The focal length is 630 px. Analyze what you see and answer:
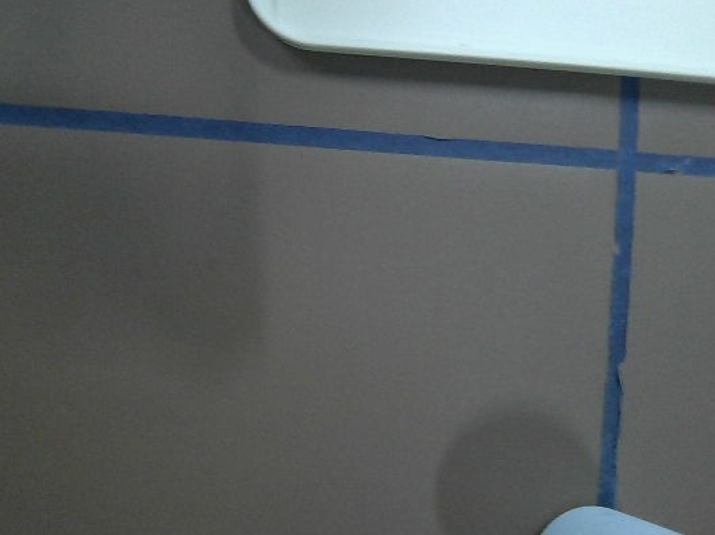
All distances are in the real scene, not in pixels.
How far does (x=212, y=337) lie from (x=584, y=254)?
184 mm

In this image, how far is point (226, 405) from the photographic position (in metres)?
0.292

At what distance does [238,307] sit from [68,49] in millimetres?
145

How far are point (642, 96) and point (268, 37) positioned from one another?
188mm

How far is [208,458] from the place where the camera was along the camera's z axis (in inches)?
11.38

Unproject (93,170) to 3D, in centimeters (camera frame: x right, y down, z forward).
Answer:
(-12.3, -4.5, 29.7)

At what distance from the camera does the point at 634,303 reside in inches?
12.09

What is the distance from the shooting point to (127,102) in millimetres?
300

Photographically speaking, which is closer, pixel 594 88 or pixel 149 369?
pixel 149 369

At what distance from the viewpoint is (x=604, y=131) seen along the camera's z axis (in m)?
0.313

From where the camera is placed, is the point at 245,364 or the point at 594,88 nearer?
the point at 245,364

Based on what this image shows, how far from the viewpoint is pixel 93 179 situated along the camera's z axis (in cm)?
29.7

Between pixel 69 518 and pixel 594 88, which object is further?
pixel 594 88

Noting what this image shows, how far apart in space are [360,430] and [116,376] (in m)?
0.115

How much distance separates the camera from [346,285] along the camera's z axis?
0.299 metres

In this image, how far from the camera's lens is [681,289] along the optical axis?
309 millimetres

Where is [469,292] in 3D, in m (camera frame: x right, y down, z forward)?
(0.054, 0.012, 0.303)

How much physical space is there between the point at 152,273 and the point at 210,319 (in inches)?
1.35

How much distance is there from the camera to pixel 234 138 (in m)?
0.302

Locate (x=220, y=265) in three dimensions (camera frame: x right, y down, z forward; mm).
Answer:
(-64, -1, 297)

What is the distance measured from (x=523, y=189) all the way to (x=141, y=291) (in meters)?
0.189
